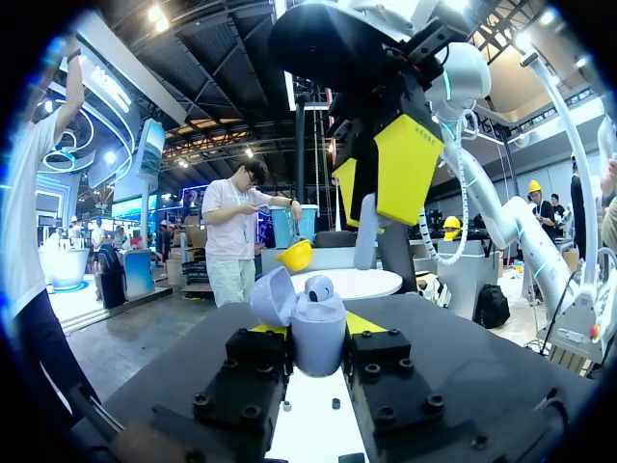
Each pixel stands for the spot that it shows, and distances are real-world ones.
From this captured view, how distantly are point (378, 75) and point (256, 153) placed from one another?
639.4cm

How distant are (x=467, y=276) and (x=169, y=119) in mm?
5103

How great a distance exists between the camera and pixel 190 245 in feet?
10.62

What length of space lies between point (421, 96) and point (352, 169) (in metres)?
0.06

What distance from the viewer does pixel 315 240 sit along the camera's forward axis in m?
1.42

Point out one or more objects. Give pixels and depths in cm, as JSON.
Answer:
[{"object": "earbud", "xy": [364, 234], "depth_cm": 7.8}, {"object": "case", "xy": [317, 327], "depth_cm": 7.9}]

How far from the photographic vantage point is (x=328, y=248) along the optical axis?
1394mm

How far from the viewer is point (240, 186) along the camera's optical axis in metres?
1.26

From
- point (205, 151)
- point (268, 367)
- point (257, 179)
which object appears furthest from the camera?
point (205, 151)

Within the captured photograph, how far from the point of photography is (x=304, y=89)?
2648 millimetres

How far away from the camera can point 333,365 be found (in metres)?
0.08

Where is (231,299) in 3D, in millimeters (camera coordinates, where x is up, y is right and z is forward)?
(-381, -517, 1104)

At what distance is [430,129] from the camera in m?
0.07

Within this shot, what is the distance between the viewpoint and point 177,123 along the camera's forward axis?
2.83 meters

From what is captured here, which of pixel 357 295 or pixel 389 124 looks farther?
pixel 357 295

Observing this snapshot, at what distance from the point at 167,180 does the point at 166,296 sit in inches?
180.69

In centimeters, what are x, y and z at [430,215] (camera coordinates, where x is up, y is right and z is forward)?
(51.9, 285.2, 456.9)

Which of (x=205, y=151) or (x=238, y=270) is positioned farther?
(x=205, y=151)
